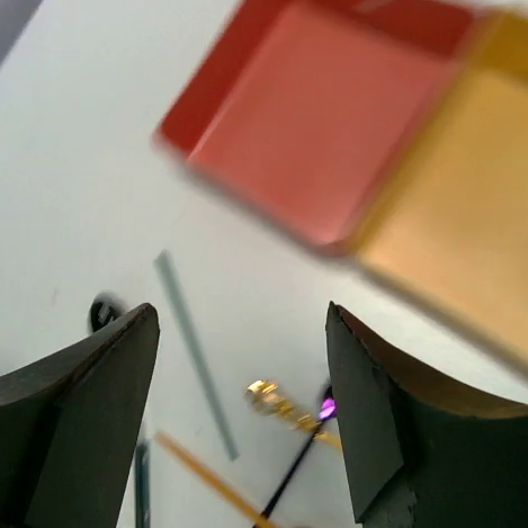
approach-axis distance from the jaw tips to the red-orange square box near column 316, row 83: 0.30 metres
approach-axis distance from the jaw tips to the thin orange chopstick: 0.04 metres
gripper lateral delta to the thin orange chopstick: left by 0.07 metres
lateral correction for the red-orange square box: right
